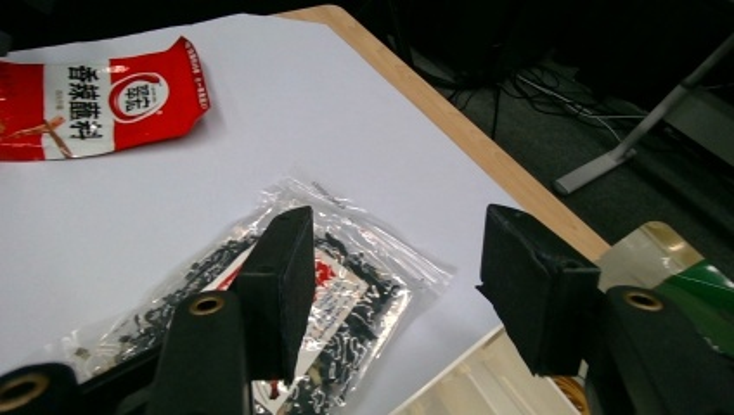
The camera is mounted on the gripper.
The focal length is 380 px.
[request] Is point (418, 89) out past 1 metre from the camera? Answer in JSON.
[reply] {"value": false}
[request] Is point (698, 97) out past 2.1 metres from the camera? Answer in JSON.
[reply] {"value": false}
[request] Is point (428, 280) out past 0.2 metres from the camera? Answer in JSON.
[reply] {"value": true}
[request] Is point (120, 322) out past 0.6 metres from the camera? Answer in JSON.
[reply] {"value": false}
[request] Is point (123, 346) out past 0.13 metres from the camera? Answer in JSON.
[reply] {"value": true}
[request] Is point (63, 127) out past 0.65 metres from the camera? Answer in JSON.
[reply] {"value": false}
